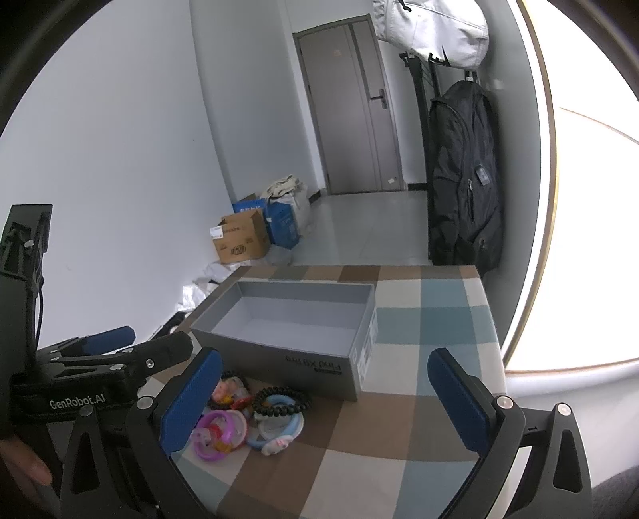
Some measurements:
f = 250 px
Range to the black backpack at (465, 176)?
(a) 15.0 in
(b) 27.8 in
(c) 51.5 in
a
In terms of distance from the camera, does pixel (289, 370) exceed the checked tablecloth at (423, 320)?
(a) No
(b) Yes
a
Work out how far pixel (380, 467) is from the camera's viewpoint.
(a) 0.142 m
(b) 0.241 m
a
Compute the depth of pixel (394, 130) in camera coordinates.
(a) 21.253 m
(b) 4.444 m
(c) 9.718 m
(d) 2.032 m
d
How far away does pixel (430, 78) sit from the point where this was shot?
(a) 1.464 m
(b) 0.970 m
b
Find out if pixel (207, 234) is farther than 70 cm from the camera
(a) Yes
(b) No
a
